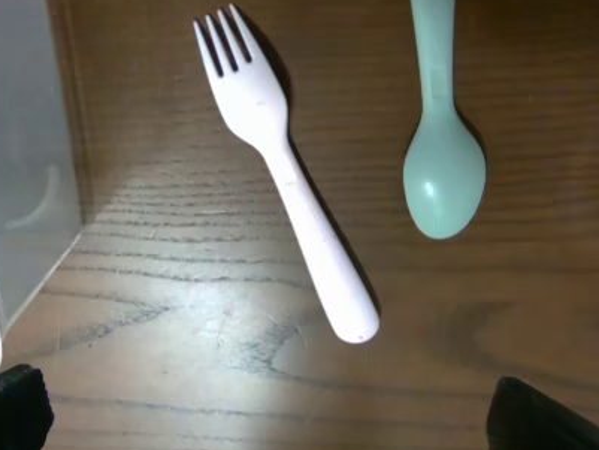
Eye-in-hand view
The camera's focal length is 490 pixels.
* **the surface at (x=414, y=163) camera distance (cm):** 20
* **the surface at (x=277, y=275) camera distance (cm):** 23
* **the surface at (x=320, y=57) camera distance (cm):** 19
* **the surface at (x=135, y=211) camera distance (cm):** 21
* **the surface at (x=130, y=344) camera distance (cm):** 24
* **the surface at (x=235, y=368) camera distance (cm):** 24
